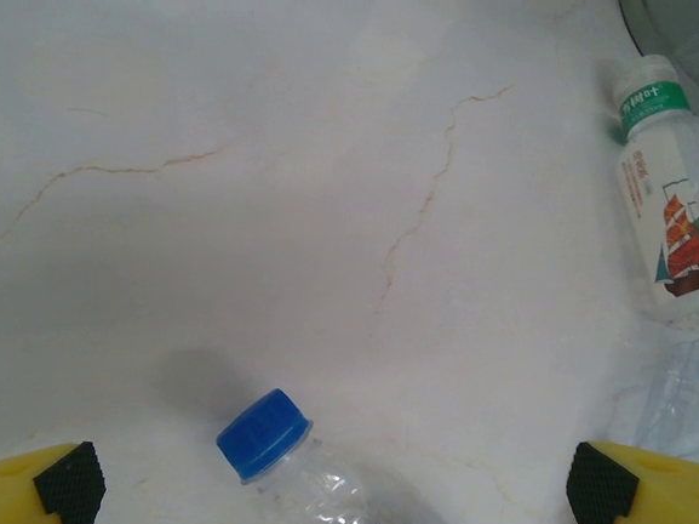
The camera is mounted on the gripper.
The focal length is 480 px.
Query: Of the statements the bottle seen at (664, 167) is nearer or the blue cap seen at (273, 423) is nearer, regarding closeness to the lens, which one holds?
Result: The blue cap is nearer
Query: If I tell you to grab whichever is farther left in the image, which do you take, the blue cap seen at (273, 423) or the bottle seen at (664, 167)?
Result: The blue cap
Query: If this photo were flipped upside down, would the bottle seen at (664, 167) appear below the blue cap seen at (273, 423)?
Result: Yes
Query: Moving the blue cap seen at (273, 423) only sideways to close the gap with the bottle seen at (664, 167), does it go left or right?
Result: Right
